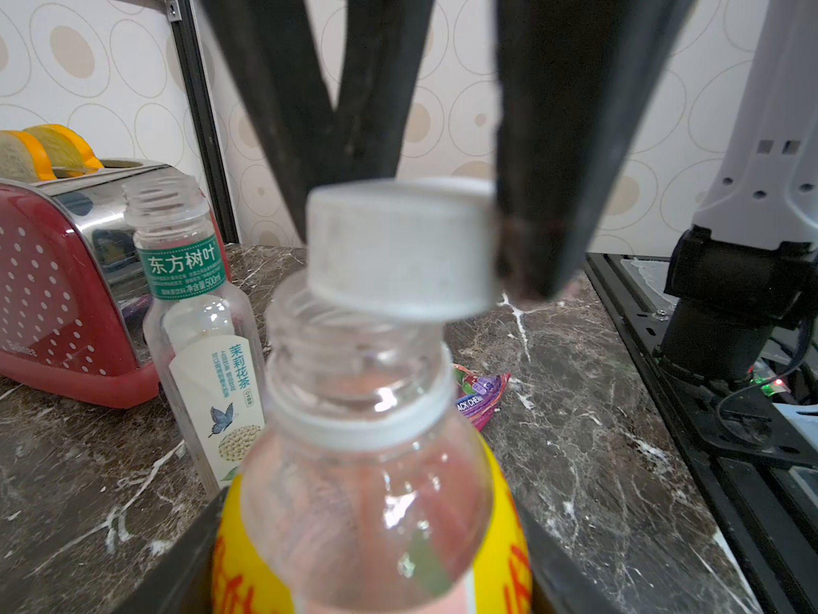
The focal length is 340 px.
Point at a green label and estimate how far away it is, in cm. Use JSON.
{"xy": [184, 271], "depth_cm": 18.3}
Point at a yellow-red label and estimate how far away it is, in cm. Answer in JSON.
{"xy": [491, 589], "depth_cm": 5.7}
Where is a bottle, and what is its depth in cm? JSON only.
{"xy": [198, 327], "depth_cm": 19.2}
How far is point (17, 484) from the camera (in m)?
0.271
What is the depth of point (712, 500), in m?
0.234
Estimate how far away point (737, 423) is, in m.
0.271
